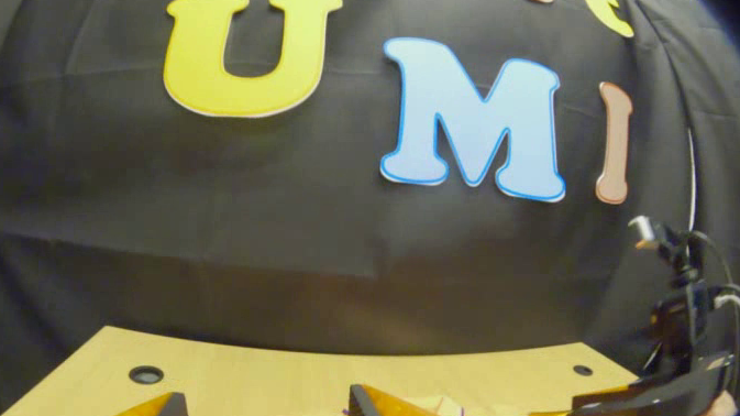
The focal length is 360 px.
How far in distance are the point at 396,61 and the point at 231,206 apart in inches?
18.36

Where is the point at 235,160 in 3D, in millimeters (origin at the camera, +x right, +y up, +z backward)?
(-239, 103, -600)

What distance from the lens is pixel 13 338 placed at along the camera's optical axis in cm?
46.5

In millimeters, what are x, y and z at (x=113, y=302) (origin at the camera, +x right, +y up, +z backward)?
(-505, -212, -543)

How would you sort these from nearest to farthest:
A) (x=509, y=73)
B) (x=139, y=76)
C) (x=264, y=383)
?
(x=264, y=383) < (x=139, y=76) < (x=509, y=73)

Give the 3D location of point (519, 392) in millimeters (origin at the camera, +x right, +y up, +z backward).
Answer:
(314, -370, -543)

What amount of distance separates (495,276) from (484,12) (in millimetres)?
683

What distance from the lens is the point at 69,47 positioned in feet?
1.72

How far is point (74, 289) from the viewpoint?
1.704 feet

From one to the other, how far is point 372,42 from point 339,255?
49.2cm

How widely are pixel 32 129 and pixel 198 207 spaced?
484 millimetres

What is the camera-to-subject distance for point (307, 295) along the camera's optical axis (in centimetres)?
61.9

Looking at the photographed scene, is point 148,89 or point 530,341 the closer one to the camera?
point 148,89

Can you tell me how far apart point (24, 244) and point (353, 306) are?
0.74 meters

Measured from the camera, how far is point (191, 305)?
578mm

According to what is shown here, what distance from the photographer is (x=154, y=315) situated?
0.56m

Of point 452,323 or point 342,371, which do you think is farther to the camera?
point 452,323

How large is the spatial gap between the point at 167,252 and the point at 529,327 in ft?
2.71

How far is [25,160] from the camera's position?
1.619ft

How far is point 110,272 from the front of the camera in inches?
21.30

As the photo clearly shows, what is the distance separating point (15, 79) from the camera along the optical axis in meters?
0.48

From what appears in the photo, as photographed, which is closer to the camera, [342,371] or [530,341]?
[342,371]

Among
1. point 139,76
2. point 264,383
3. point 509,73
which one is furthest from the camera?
point 509,73
